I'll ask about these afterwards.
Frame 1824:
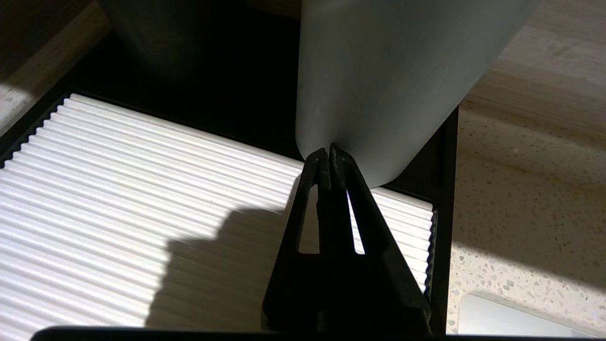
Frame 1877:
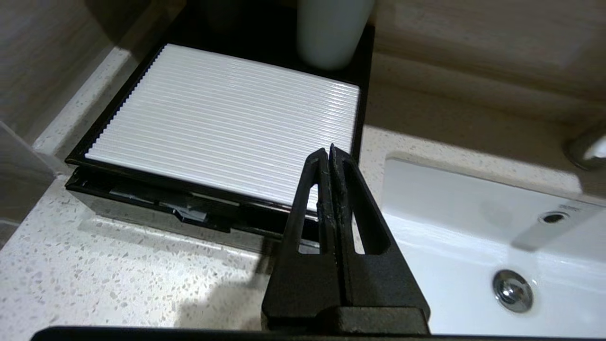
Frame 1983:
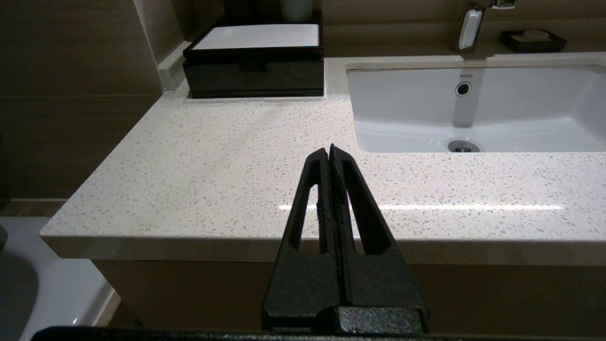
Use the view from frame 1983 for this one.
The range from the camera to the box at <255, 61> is 45.7 cm.
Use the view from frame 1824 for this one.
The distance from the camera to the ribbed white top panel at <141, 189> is 13.8 cm.
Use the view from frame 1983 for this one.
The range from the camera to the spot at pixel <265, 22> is 58.5 cm.
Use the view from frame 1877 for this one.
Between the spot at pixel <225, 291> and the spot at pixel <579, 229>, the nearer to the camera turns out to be the spot at pixel <225, 291>.
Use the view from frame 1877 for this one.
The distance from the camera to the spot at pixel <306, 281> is 7.6 cm.
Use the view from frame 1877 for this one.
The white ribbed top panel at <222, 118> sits 25.9 cm from the camera.
